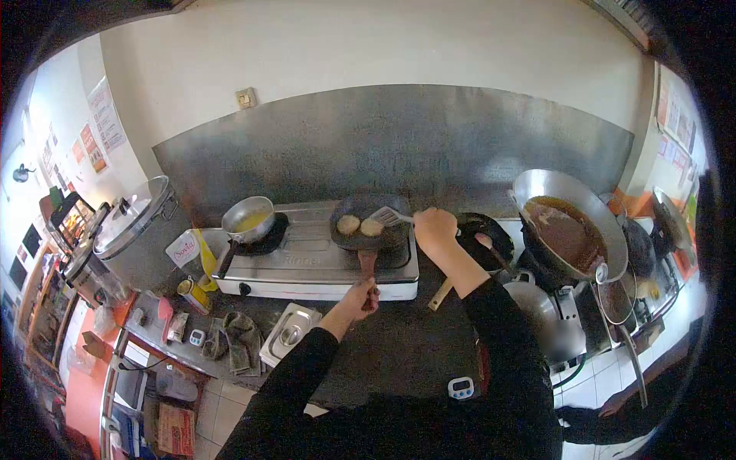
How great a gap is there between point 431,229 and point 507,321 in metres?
0.41

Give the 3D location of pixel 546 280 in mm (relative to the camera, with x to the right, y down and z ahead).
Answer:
(623, 169, 564)

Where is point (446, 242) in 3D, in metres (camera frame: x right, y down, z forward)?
(0.159, 0.024, 0.386)

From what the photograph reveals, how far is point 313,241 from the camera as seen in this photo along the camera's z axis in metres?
0.79

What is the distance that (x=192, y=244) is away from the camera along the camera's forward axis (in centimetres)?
70.1

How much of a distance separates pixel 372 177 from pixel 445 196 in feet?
1.12

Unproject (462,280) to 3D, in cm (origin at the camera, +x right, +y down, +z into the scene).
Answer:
(17.7, 8.5, 35.1)

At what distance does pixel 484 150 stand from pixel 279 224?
87.1 cm

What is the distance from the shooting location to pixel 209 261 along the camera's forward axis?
30.06 inches

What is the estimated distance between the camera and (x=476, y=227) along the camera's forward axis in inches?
34.10

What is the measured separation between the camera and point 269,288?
2.407ft

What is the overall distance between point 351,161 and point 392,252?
0.45 m

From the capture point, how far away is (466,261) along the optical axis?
14.19 inches

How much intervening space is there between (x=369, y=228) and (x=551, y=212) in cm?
69.7

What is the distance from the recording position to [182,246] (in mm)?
675

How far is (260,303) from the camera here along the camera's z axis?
727 mm

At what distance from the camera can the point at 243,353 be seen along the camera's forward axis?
1.939 feet

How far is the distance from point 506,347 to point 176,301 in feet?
3.73
